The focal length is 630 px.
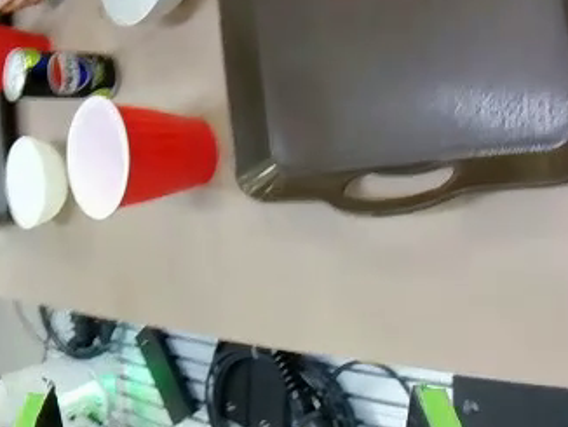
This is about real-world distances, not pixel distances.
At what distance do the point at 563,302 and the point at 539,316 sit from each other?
0.019 m

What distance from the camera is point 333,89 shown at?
1.503ft

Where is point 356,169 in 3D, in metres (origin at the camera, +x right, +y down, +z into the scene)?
(0.052, -0.031, 0.451)

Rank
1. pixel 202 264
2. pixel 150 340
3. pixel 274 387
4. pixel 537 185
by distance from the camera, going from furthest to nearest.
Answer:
pixel 150 340
pixel 274 387
pixel 202 264
pixel 537 185

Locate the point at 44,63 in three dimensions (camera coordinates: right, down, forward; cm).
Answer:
(-23.8, -15.2, 59.1)

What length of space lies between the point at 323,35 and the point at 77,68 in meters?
0.288

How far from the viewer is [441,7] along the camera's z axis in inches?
15.26

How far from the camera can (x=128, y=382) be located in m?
0.987

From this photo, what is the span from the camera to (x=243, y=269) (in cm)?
54.9

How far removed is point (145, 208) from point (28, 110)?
296 mm

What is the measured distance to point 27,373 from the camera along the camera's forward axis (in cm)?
99.6

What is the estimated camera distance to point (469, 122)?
38.6 centimetres

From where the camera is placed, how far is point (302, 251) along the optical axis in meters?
0.499

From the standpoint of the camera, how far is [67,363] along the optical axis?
1.033 meters

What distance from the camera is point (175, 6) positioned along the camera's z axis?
22.06 inches

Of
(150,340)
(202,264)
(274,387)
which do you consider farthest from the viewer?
(150,340)

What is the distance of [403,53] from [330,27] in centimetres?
6.8

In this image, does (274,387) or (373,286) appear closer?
(373,286)

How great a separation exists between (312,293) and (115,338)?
60.7 centimetres

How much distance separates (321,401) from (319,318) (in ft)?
0.742

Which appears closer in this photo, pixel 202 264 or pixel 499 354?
pixel 499 354

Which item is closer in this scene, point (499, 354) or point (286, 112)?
point (499, 354)

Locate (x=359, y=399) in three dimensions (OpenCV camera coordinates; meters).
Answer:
(0.084, 0.200, 0.659)
